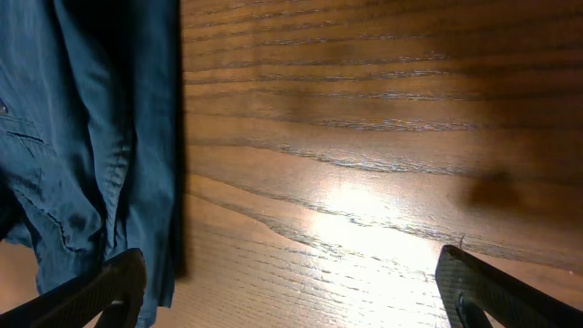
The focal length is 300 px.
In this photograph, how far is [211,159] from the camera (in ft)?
0.524

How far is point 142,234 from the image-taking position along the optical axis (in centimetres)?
18.9

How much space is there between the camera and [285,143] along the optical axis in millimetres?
135

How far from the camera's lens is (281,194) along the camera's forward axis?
0.145m

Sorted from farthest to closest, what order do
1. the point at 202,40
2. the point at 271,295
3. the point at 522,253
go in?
1. the point at 271,295
2. the point at 202,40
3. the point at 522,253

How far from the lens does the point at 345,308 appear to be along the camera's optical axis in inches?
5.75

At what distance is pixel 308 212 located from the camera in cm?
14.0

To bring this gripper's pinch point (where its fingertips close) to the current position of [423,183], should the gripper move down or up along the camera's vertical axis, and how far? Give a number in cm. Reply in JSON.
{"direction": "up", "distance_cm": 2.7}

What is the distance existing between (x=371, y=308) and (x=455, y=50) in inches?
4.53

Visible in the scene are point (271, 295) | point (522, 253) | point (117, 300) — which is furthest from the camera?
point (271, 295)

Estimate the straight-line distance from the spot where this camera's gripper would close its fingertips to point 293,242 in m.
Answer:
0.055

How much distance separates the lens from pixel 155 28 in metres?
0.149

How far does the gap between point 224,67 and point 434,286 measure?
0.437 ft

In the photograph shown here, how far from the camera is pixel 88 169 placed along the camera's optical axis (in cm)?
19.7

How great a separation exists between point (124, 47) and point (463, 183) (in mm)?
179

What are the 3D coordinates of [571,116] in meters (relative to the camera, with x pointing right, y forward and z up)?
(0.084, 0.087, 0.014)

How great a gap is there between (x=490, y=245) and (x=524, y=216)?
0.051 feet

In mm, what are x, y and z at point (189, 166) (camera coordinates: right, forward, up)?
(-57, 170, -2)

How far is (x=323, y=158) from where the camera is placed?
0.422 ft

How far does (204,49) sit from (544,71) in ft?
0.431

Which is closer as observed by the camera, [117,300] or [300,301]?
[117,300]

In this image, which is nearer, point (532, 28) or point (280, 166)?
point (532, 28)

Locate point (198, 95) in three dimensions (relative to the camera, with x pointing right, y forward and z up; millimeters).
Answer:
(-46, 151, 35)

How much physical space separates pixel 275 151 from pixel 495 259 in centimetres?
9.7

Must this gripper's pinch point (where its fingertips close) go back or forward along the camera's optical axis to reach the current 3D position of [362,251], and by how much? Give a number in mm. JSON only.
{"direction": "forward", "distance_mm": 38}

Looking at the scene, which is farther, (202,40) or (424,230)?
(202,40)

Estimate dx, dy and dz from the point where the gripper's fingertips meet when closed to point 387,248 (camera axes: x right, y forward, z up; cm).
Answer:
(4.3, 3.2, -0.2)
